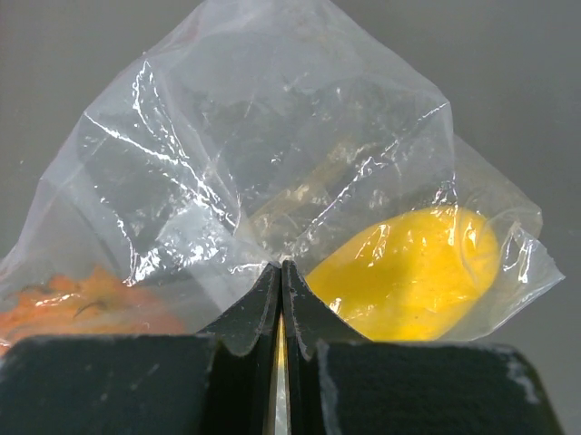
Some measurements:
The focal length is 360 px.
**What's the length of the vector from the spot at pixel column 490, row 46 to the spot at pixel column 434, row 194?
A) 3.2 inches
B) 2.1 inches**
A)

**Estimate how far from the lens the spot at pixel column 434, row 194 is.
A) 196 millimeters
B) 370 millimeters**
A)

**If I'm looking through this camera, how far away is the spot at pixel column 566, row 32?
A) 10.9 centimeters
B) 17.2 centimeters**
B)

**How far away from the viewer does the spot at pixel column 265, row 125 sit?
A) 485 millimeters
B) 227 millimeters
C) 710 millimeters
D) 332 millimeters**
B)

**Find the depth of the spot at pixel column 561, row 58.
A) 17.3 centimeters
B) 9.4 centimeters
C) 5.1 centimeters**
A)

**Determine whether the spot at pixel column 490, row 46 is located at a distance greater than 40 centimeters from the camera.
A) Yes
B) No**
B)

